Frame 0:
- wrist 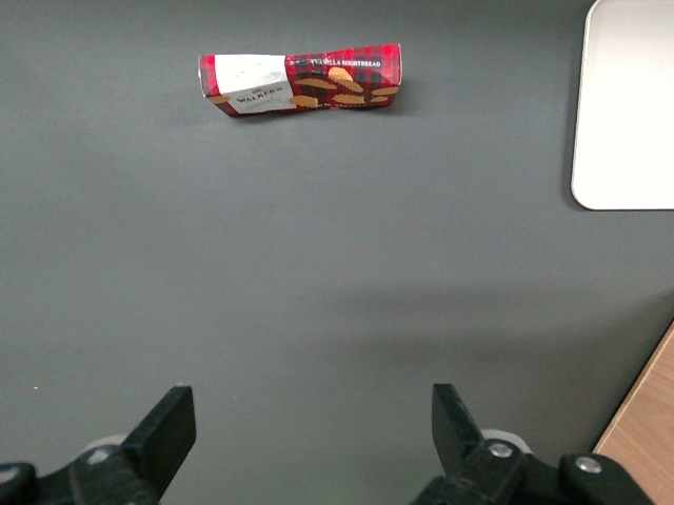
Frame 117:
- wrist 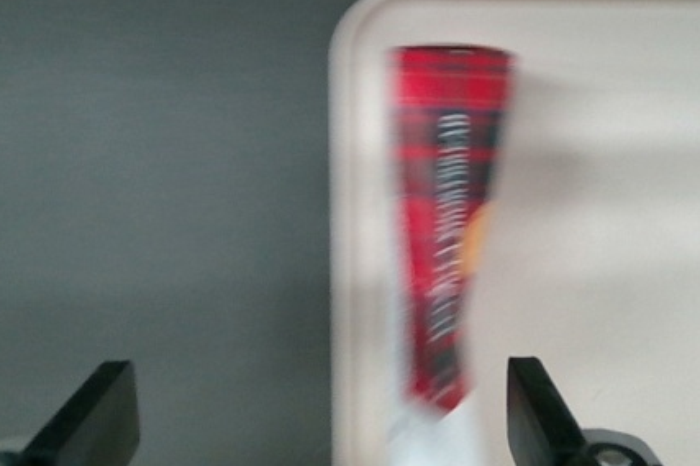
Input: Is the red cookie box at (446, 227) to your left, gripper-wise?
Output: no
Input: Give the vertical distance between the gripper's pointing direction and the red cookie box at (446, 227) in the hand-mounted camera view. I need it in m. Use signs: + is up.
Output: +0.025
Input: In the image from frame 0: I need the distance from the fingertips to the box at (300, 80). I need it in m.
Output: 0.360
